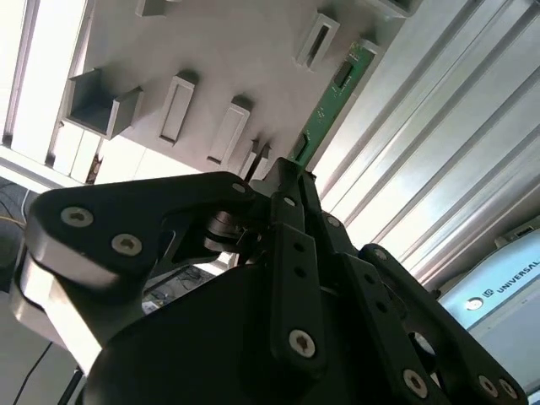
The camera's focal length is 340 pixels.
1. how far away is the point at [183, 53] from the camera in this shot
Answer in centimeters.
~25.5 cm
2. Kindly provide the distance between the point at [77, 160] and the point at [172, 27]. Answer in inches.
~6.3 in
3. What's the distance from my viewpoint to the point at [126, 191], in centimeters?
~8.9 cm
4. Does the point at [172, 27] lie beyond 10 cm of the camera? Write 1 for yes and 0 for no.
1
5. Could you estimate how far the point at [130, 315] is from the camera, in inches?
~2.8 in
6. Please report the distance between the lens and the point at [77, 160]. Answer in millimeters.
~317 mm
